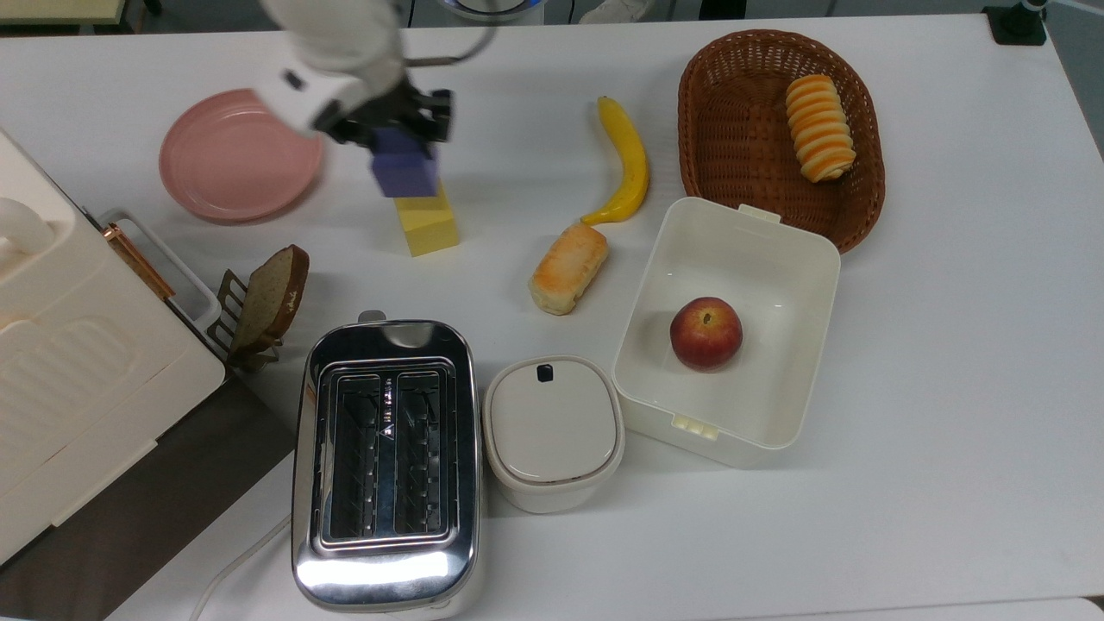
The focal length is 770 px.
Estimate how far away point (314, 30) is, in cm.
55.0
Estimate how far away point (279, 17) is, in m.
0.544
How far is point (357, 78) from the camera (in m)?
0.614
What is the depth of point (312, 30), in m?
0.550
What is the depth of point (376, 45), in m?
0.596
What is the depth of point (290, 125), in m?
0.620
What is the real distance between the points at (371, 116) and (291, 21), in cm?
14.9
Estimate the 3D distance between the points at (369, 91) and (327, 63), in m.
0.051
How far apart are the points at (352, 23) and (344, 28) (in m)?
0.006
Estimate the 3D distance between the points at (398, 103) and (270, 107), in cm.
11.4
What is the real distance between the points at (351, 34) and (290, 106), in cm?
8.8
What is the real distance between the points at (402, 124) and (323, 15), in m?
0.203
